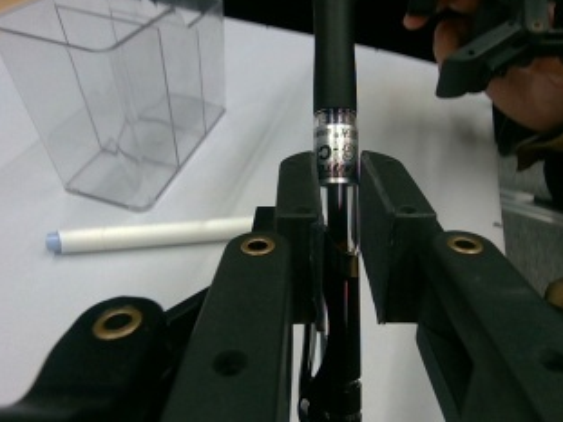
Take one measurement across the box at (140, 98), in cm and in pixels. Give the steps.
Real span ~ 13.2 cm
Opposite edges: (22, 98), (223, 98)
Span in the image = 223 - 22 = 201 px
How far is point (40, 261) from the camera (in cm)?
20.9
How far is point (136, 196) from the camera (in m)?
0.23
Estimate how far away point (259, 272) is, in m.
0.07
